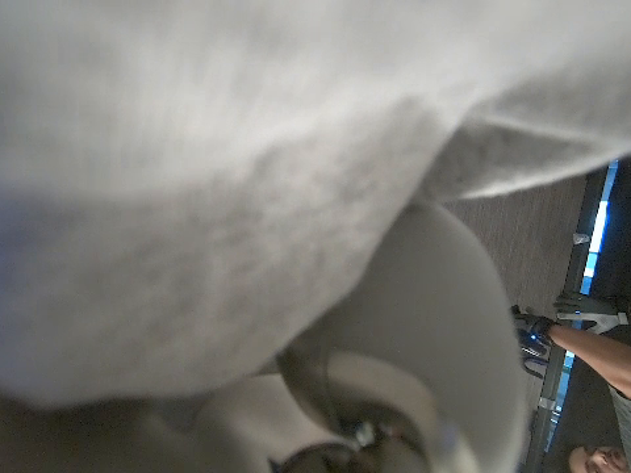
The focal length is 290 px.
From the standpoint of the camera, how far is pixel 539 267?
5.405 feet

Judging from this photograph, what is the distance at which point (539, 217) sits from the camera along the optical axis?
5.336 ft

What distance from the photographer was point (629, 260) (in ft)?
4.69

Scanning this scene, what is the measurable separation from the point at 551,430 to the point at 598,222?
97.0 cm

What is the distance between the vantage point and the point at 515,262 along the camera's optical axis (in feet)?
5.55

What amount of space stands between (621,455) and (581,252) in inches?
30.67

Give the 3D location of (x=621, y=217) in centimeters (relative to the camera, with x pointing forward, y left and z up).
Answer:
(144.9, -133.1, 7.5)

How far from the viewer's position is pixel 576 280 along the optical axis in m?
1.54

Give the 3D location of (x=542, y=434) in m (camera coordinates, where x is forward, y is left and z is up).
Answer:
(1.621, -1.153, -0.944)

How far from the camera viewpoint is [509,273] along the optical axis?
171.3 cm

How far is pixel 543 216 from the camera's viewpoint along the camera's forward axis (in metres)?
1.62

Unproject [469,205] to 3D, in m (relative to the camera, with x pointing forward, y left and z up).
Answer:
(1.759, -0.857, 0.158)

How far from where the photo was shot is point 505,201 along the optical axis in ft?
5.52

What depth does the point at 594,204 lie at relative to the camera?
4.946 ft
